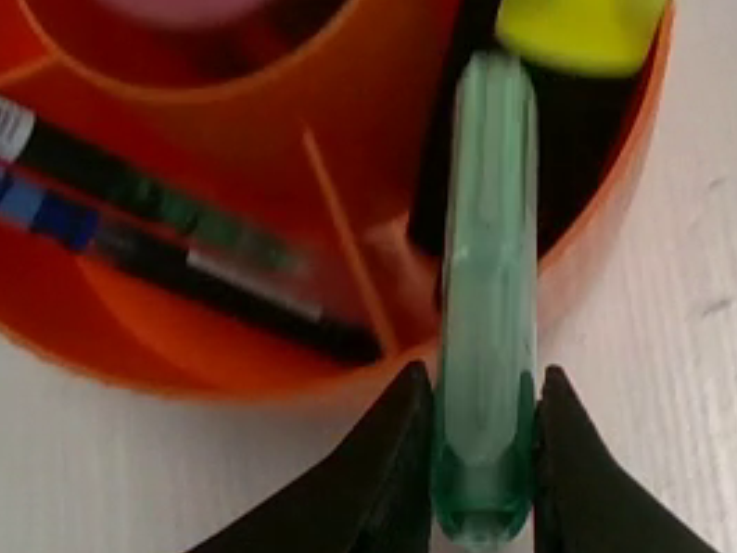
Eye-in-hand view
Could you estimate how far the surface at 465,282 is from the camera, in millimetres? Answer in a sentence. In camera coordinates, the surface at 465,282 has a depth of 146 mm.
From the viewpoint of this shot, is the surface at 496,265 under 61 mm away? No
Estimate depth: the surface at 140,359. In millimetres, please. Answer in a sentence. The camera is separated from the surface at 140,359 by 227 mm.
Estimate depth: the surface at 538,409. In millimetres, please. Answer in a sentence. The distance between the camera and the surface at 538,409 comes out to 128 mm.
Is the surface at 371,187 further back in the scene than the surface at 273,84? Yes
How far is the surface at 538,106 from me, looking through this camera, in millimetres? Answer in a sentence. Along the camera's viewing axis, the surface at 538,106 is 186 mm out.
